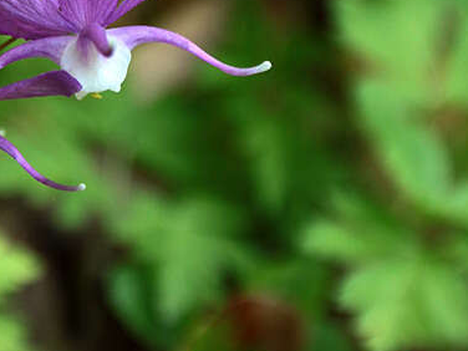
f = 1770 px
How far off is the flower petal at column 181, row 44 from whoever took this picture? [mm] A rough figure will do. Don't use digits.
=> Two hundred forty-two millimetres
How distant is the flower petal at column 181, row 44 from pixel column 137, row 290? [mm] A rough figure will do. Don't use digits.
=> One hundred sixty millimetres
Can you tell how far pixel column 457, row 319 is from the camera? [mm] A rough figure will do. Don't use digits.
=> Three hundred fifty-two millimetres
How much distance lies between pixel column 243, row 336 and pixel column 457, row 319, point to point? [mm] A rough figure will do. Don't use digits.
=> Forty-five millimetres
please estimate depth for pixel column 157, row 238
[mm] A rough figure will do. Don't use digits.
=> Three hundred eighty-two millimetres
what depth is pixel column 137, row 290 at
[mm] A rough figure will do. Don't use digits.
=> Three hundred ninety-one millimetres
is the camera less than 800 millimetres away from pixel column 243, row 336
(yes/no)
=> Yes
